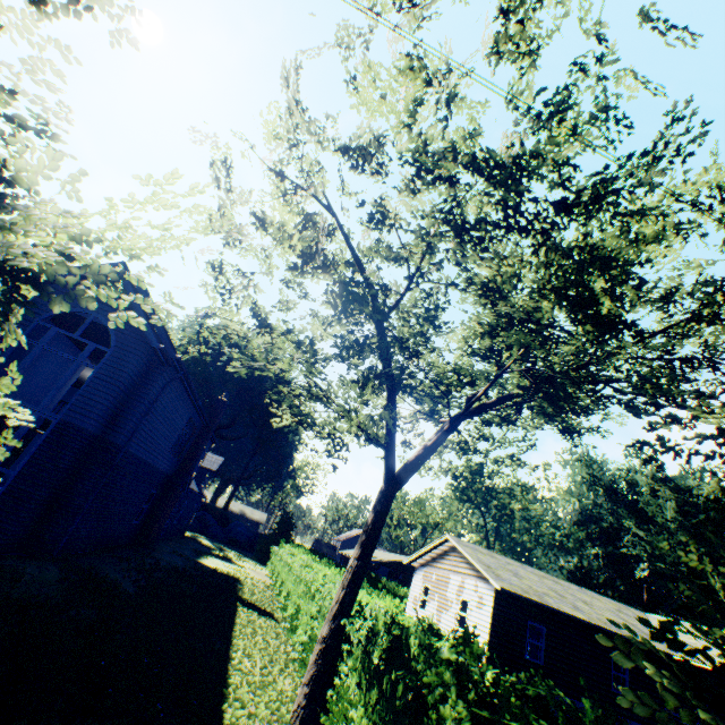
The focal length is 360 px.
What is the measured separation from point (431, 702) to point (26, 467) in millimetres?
11711

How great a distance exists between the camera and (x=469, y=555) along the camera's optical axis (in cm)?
2061

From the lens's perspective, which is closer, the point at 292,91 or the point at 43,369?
the point at 292,91

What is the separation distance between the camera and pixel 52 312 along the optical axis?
11.9 meters

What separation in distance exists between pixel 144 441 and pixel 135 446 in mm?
623

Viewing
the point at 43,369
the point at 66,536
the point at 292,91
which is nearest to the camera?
the point at 292,91

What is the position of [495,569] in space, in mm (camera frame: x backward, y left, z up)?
(-20062, -7367, -11442)

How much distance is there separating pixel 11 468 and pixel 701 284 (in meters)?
33.6

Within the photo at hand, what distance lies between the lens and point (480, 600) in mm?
19062

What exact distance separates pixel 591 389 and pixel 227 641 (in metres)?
12.8

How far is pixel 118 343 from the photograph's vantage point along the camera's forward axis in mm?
12086

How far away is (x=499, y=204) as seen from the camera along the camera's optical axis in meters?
7.32

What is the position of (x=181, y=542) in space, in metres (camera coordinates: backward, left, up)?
(-26.11, 13.01, -12.93)

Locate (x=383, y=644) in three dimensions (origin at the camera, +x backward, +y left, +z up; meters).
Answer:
(-6.48, -0.37, -5.03)

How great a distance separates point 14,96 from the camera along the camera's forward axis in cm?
236

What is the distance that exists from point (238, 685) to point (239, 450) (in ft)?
202

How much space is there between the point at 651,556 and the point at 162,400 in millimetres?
15056

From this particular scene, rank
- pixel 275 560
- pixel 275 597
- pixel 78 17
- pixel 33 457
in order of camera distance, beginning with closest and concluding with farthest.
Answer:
1. pixel 78 17
2. pixel 33 457
3. pixel 275 597
4. pixel 275 560

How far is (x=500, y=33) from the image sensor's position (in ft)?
14.8

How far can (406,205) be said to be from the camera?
8.12 m

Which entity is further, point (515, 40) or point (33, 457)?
point (33, 457)

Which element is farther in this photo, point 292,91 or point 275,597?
point 275,597

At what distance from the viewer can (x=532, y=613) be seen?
18.5 m
